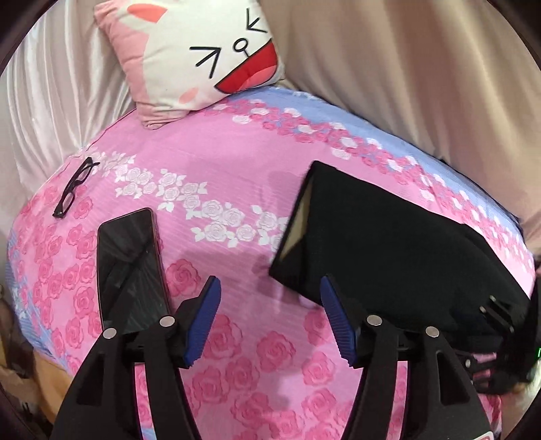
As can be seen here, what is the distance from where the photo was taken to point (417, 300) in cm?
18.6

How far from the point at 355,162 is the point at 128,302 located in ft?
1.264

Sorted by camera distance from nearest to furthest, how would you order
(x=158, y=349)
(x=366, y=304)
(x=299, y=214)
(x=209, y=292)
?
(x=158, y=349), (x=209, y=292), (x=366, y=304), (x=299, y=214)

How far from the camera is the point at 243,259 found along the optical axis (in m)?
0.206

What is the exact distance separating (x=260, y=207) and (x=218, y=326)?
141 millimetres

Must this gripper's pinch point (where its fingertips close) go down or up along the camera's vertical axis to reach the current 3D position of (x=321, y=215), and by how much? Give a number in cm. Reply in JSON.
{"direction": "up", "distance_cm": 4.8}

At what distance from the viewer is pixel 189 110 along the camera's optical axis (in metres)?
0.363

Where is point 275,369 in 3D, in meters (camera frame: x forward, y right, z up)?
(0.150, 0.004, -0.121)

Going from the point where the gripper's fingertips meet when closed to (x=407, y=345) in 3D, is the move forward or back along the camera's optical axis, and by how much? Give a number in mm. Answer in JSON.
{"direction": "back", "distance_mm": 70}

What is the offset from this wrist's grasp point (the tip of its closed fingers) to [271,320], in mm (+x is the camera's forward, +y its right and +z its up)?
(45, 0, -49)

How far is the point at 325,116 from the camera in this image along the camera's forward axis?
1.407 feet

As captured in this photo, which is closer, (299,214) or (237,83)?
(299,214)

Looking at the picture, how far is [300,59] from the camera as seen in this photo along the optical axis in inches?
15.21

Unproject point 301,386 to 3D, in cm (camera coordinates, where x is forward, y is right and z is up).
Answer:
(14.3, 2.6, -13.8)

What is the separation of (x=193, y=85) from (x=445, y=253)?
0.508m

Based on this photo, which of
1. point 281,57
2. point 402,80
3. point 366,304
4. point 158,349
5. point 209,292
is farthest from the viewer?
point 281,57

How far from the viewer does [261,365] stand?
0.151m

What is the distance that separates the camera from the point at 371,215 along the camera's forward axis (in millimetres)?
228

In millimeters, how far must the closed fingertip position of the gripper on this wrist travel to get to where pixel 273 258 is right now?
81

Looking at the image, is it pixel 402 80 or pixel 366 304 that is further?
pixel 402 80

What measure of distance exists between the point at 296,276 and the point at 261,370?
0.092 metres

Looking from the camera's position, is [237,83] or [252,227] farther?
[237,83]

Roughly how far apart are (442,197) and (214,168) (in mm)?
457

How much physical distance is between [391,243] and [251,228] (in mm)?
163

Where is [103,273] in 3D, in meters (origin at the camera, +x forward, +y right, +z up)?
(0.160, -0.171, -0.047)

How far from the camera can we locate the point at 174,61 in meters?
0.250

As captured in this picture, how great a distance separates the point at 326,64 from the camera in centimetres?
36.6
